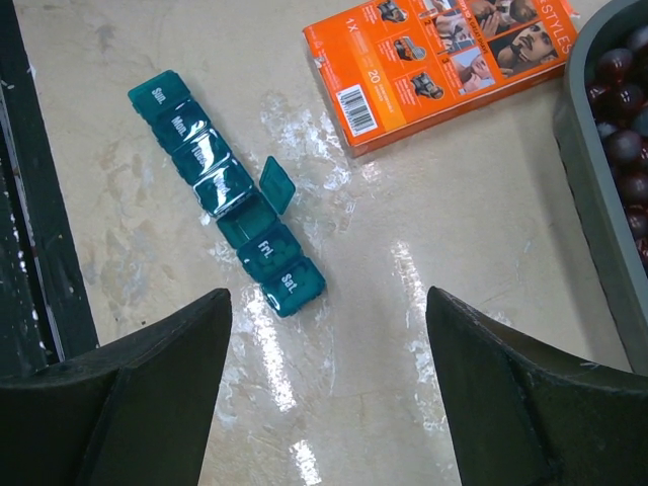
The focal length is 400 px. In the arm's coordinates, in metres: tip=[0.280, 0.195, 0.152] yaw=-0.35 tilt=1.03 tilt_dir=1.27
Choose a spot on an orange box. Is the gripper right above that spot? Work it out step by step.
Orange box: pixel (403, 66)
Where the gripper would land: (344, 302)
Error right in the picture ≈ 0.043 m
Error up in the picture ≈ 0.163 m
Picture right, in the arm's axes = (cos(yaw), sin(yaw)) = (cos(-0.35), sin(-0.35)) = (0.939, -0.343)
Picture up, in the arm's axes = (-sin(yaw), cos(yaw)) = (0.343, 0.939)
Move = error right × picture right + error up × picture up = 0.043 × (0.939, -0.343) + 0.163 × (0.343, 0.939) = (0.096, 0.138) m
Goal = tip + move = (0.280, 0.195) + (0.096, 0.138) = (0.376, 0.333) m
Distance to move = √(0.096² + 0.138²) = 0.168 m
Lined up (within 0.02 m)? 0.168 ≥ 0.02, so no
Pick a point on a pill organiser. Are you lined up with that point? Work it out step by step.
Pill organiser: pixel (246, 212)
Where the gripper would land: (344, 302)
Error right in the picture ≈ -0.069 m
Error up in the picture ≈ 0.063 m
Picture right, in the arm's axes = (cos(yaw), sin(yaw)) = (cos(-0.35), sin(-0.35)) = (0.939, -0.343)
Picture up, in the arm's axes = (-sin(yaw), cos(yaw)) = (0.343, 0.939)
Move = error right × picture right + error up × picture up = -0.069 × (0.939, -0.343) + 0.063 × (0.343, 0.939) = (-0.043, 0.083) m
Goal = tip + move = (0.280, 0.195) + (-0.043, 0.083) = (0.237, 0.278) m
Distance to move = √((-0.043)² + 0.083²) = 0.093 m
Lined up (within 0.02 m)? 0.093 ≥ 0.02, so no
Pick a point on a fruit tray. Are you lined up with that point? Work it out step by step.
Fruit tray: pixel (622, 273)
Where the gripper would land: (344, 302)
Error right in the picture ≈ 0.158 m
Error up in the picture ≈ 0.015 m
Picture right, in the arm's axes = (cos(yaw), sin(yaw)) = (cos(-0.35), sin(-0.35)) = (0.939, -0.343)
Picture up, in the arm's axes = (-sin(yaw), cos(yaw)) = (0.343, 0.939)
Move = error right × picture right + error up × picture up = 0.158 × (0.939, -0.343) + 0.015 × (0.343, 0.939) = (0.154, -0.040) m
Goal = tip + move = (0.280, 0.195) + (0.154, -0.040) = (0.434, 0.155) m
Distance to move = √(0.154² + (-0.040)²) = 0.159 m
Lined up (within 0.02 m)? 0.159 ≥ 0.02, so no
